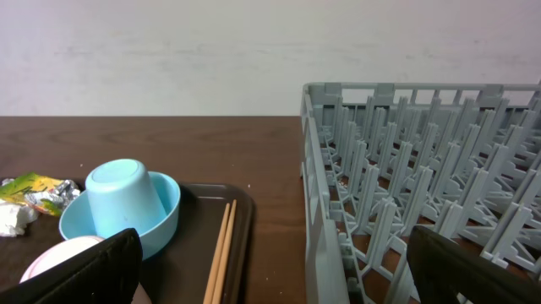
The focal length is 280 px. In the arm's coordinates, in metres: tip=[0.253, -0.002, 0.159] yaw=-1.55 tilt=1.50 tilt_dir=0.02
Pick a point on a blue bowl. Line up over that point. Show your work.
Blue bowl: pixel (76, 226)
Where the gripper would land: below the picture
Error right in the picture: about -0.203 m
Error up in the picture: about 0.140 m
Picture right, in the arm's axes = (cos(yaw), sin(yaw)) = (cos(-1.55), sin(-1.55)) = (0.021, -1.000)
Picture up, in the arm's axes = (-sin(yaw), cos(yaw)) = (1.000, 0.021)
Move = error right * picture right + error up * picture up = -0.203 * (0.021, -1.000) + 0.140 * (1.000, 0.021) = (0.136, 0.206) m
Goal = tip + move = (0.253, -0.002) + (0.136, 0.206) = (0.389, 0.204) m
Length of the move = sqrt(0.136^2 + 0.206^2) = 0.247 m
Lined up to begin with (within 0.02 m)? 0.247 >= 0.02, so no
